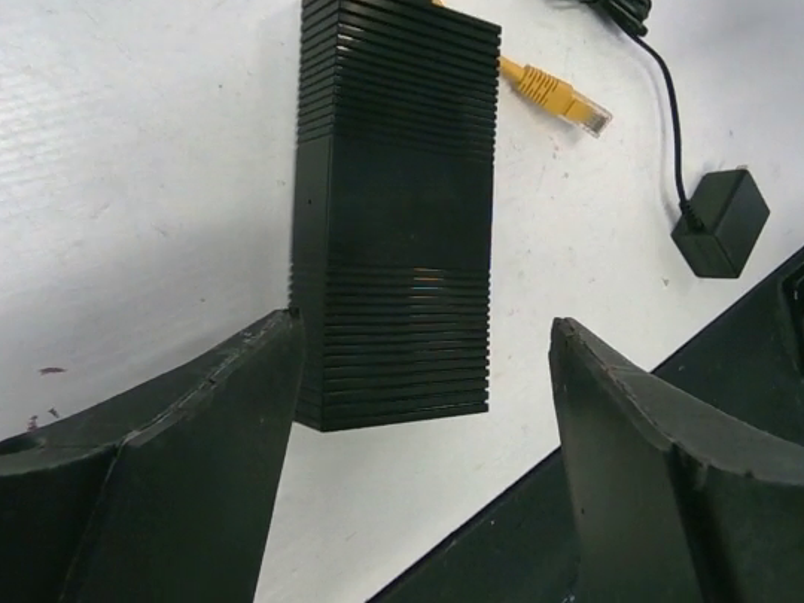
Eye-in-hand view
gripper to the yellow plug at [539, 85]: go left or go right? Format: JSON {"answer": "right"}
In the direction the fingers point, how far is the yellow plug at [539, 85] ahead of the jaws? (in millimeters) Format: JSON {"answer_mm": 141}
